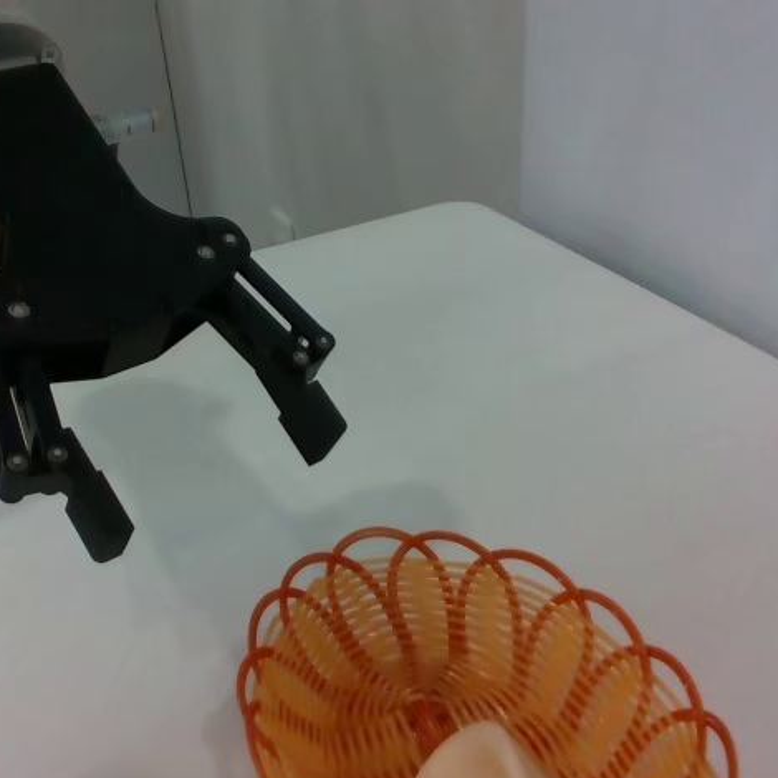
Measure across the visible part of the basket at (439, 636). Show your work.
Physical span ≈ 13.7 cm
Opposite edges: (244, 661), (677, 661)
Span in pixels = 677 − 244 = 433 px
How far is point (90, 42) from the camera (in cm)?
172.4
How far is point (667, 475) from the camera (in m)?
0.489
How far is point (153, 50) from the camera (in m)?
1.764
